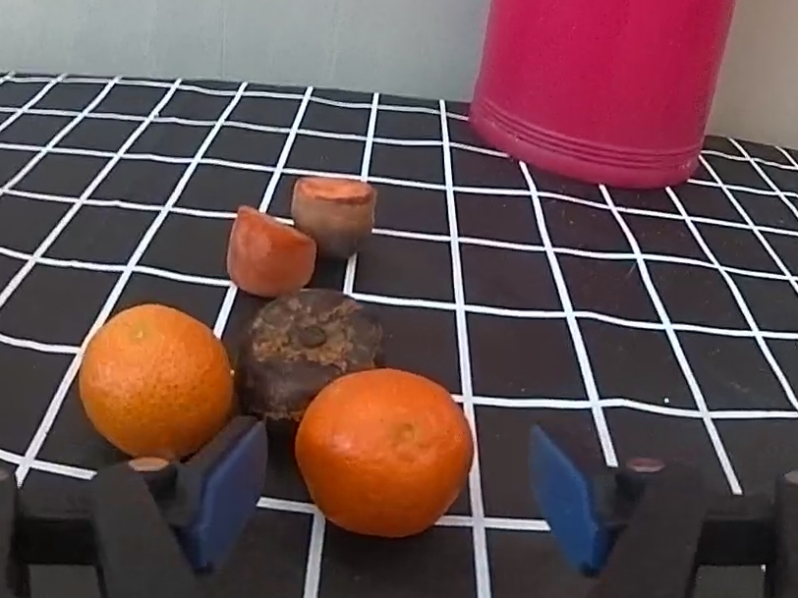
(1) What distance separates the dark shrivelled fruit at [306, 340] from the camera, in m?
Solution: 0.186 m
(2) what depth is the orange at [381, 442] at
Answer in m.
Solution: 0.147 m
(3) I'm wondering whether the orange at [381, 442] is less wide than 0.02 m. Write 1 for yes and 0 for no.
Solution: 0
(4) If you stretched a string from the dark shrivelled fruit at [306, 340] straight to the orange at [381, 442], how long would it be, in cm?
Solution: 4.7 cm
